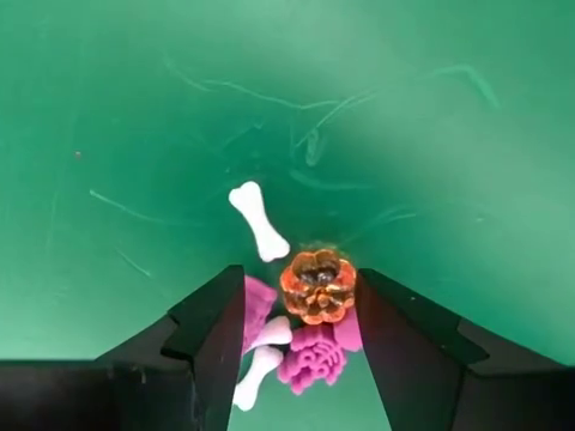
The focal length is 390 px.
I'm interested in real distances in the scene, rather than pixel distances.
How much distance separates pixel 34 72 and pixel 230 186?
0.064 meters

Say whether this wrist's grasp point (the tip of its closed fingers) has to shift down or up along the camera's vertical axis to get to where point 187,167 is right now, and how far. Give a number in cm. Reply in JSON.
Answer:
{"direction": "up", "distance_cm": 3.3}

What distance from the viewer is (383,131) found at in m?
0.112

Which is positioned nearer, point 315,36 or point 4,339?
point 315,36

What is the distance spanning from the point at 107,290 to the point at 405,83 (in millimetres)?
112

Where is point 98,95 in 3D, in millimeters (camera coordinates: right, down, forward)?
(-54, -34, 108)

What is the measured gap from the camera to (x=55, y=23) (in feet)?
0.336

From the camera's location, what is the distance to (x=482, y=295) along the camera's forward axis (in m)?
0.128

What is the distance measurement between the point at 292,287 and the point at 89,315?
0.239 feet

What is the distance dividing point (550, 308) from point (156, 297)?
0.423 ft

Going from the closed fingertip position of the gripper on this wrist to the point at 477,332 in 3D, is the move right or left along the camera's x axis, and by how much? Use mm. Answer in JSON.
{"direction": "right", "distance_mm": 28}

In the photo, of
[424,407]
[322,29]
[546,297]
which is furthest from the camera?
[546,297]

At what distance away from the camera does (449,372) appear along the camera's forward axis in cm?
6.4

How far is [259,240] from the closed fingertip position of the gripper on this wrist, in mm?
20

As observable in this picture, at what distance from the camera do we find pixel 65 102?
0.108 meters

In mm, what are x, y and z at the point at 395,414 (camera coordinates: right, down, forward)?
(23, 43, 85)

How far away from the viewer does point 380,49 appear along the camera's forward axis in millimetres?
106

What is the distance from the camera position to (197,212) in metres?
0.119

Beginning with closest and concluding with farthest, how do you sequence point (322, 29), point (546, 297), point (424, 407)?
point (424, 407) → point (322, 29) → point (546, 297)

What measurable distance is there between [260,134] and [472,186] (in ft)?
0.210

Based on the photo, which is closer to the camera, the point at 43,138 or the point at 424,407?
the point at 424,407

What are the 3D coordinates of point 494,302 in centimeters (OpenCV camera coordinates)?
(6.7, 2.8, 12.8)

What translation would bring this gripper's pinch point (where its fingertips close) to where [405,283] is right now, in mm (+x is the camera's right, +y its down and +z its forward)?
(32, 3, 16)

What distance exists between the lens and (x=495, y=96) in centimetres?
11.0

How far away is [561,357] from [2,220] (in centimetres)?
19.0

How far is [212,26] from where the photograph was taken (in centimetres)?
10.3
